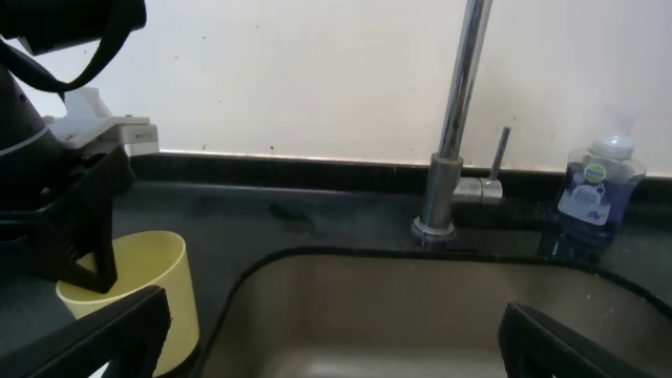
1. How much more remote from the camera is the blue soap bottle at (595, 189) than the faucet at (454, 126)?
Approx. 5.8 cm
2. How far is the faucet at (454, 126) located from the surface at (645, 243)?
Approx. 30.2 cm
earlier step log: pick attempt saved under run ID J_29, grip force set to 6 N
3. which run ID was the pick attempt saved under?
J_29
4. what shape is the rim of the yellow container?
round
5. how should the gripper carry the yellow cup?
Hold it firmly but gently and keep it upright in case there's something in it.
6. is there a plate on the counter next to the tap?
No, there's no plate in view there.
